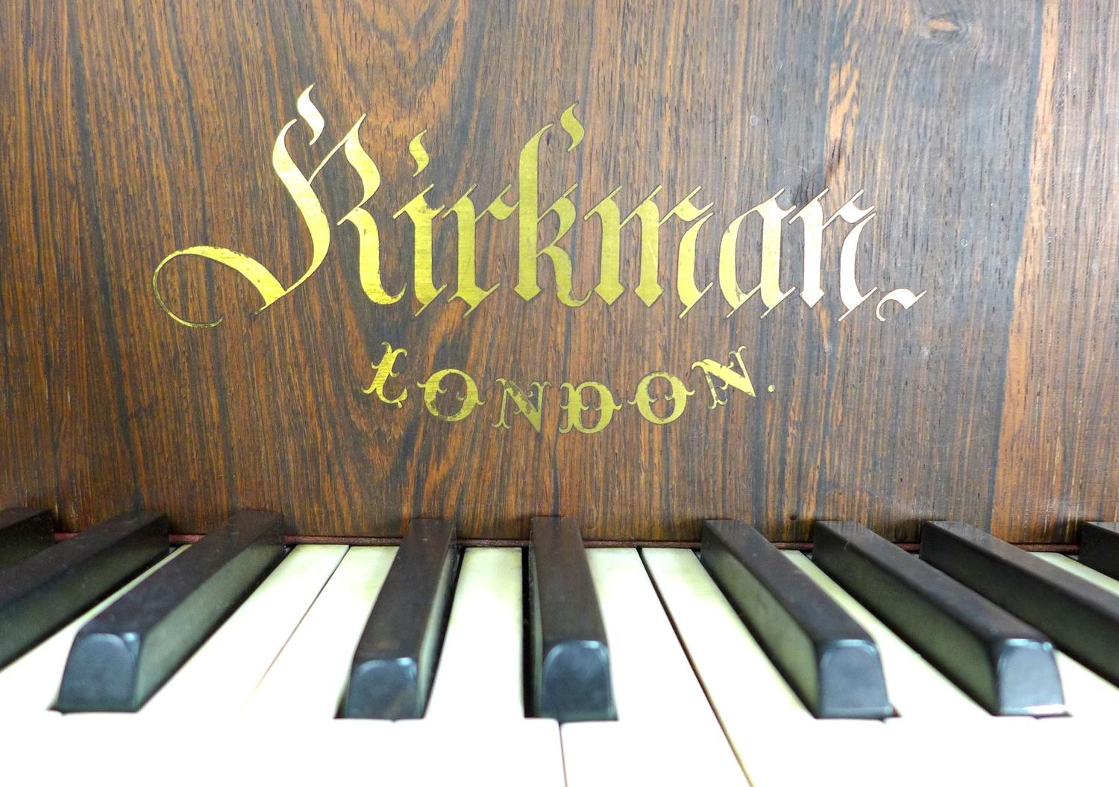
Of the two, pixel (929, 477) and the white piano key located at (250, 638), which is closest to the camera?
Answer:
white piano key located at (250, 638)
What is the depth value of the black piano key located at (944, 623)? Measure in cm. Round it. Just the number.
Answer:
16
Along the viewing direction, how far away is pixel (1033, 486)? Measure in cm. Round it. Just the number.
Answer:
21
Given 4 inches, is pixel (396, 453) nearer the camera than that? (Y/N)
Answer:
N.
